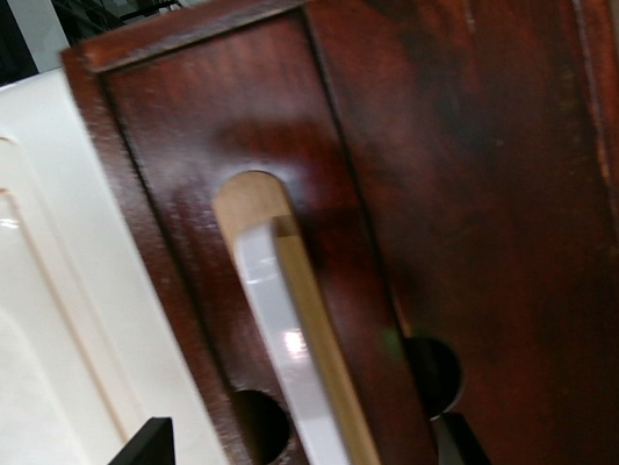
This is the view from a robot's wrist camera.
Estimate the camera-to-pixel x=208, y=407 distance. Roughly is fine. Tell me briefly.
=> Maybe 20 cm.
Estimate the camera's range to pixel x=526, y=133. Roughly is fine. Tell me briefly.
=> Roughly 18 cm.
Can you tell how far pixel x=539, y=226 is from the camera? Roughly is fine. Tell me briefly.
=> 18 cm or so.
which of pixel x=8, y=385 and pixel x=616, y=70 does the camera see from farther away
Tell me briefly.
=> Pixel x=8, y=385.
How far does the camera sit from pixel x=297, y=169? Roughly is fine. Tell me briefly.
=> I'd say 18 cm.
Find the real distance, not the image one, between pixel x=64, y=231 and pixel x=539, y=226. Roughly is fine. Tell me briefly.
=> Straight line: 20 cm.
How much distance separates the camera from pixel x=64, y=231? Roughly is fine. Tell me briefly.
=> Maybe 19 cm.
